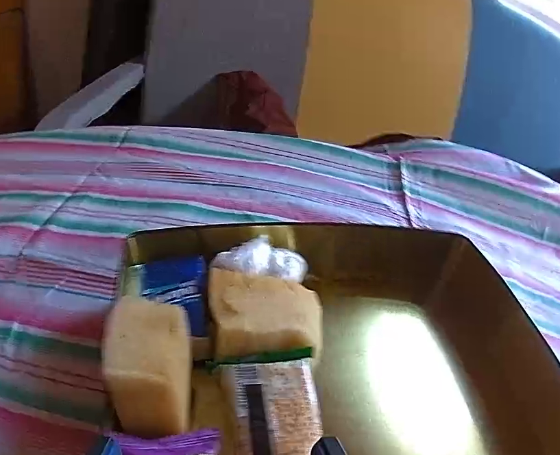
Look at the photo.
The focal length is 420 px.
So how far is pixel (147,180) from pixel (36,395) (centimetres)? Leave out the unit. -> 27.2
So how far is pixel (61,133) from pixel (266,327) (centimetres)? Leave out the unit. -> 44.5
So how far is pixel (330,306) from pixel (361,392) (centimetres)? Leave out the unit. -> 7.8
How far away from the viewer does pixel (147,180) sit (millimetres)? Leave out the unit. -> 436
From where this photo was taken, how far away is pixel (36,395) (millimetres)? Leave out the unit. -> 210
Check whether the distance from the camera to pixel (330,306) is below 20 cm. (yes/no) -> No.
